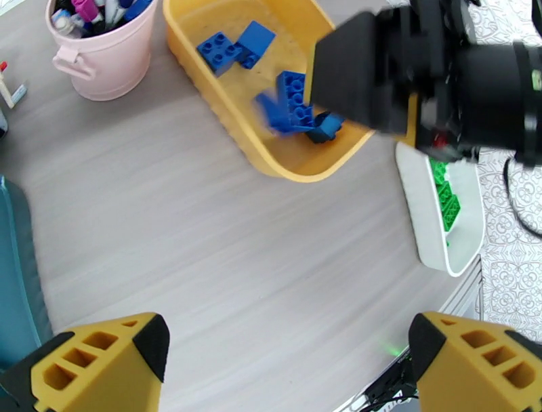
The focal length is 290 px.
Query: I need to know: is the white tray at (433, 251) over 20 inches from the camera? Reply YES or NO.
Result: NO
Query: I need to know: is the spot at pixel (160, 125) over 4.3 inches from the camera? Reply YES or NO.
Result: YES
Query: I need to know: is the spot at pixel (82, 282) over 4.2 inches from the camera? Reply YES or NO.
Result: YES
Query: I need to know: is the spot at pixel (198, 80) over 6 inches from the camera? Reply YES or NO.
Result: YES
Query: I need to know: is the spot at pixel (204, 227) over 6 inches from the camera? Reply YES or NO.
Result: YES
